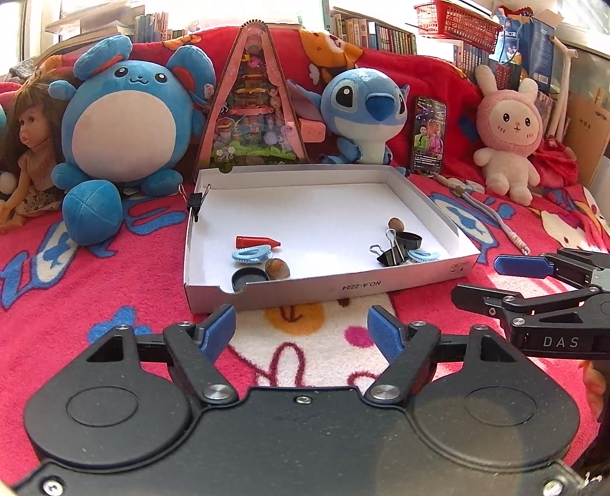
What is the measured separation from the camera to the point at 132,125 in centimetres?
29.1

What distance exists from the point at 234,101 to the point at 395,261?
12.19 inches

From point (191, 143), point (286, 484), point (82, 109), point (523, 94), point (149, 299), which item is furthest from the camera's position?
point (523, 94)

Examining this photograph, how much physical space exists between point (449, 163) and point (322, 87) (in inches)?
12.45

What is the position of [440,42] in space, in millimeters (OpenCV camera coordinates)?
(319, -456, 484)

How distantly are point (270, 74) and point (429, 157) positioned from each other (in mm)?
370

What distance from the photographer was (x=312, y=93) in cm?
42.7

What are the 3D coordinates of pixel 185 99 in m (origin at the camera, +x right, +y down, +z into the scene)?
(-0.168, -0.200, 0.347)

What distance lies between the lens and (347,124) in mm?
407

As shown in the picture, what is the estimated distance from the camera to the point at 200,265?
0.859ft

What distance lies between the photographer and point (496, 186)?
49.0 cm

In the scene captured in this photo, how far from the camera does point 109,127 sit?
27.5cm

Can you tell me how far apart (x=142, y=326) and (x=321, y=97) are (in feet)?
1.325

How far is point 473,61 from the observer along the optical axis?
19.29 inches

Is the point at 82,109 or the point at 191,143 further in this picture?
the point at 191,143

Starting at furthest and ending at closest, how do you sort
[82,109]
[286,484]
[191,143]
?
[191,143] → [82,109] → [286,484]

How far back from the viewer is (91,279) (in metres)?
0.232

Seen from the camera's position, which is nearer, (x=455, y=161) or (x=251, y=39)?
(x=251, y=39)

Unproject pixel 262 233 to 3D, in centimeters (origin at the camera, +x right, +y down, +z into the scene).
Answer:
(-4.6, -0.8, 32.2)

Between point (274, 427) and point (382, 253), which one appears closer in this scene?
point (274, 427)

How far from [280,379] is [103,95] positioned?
1.245 ft

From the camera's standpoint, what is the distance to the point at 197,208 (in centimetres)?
29.4

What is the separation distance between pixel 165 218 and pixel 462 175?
57.3 centimetres
